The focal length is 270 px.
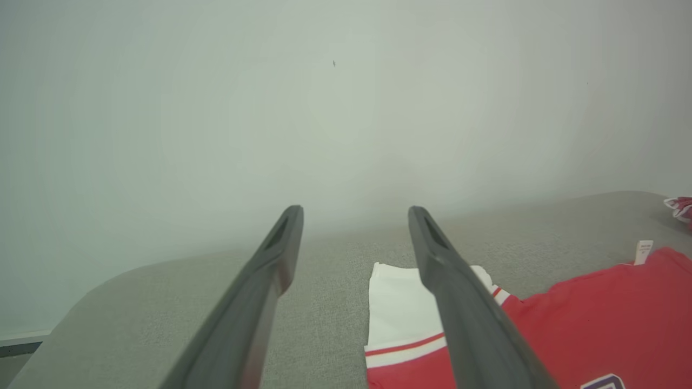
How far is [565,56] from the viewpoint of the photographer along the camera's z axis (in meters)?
0.530

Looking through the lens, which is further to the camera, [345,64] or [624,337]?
[345,64]

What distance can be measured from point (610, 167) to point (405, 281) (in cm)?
80.1

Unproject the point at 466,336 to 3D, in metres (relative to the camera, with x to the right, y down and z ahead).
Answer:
(0.030, 0.033, 0.064)

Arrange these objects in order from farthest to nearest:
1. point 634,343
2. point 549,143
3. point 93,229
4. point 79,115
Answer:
point 549,143
point 93,229
point 79,115
point 634,343

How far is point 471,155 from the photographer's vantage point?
58.9 cm

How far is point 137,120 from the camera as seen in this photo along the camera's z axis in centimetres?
42.4

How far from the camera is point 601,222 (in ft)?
1.372

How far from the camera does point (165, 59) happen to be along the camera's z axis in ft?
1.304

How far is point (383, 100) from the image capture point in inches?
19.51

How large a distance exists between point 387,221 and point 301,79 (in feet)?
1.159

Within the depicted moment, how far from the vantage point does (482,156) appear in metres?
0.596

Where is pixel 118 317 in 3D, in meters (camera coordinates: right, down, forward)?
(-0.269, 0.132, 0.294)

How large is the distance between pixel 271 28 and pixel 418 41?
10.04 inches

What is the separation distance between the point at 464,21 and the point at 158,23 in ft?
1.664

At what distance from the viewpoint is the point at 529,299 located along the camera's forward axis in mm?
271

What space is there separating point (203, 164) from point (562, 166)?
0.842 metres

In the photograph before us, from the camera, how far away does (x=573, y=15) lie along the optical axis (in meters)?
0.493

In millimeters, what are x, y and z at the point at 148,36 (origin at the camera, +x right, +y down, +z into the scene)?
(-302, -257, 379)

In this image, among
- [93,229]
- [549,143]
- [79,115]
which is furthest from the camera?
[549,143]

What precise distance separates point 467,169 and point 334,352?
0.516m

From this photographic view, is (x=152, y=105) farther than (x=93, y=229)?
No

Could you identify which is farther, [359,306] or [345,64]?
[345,64]
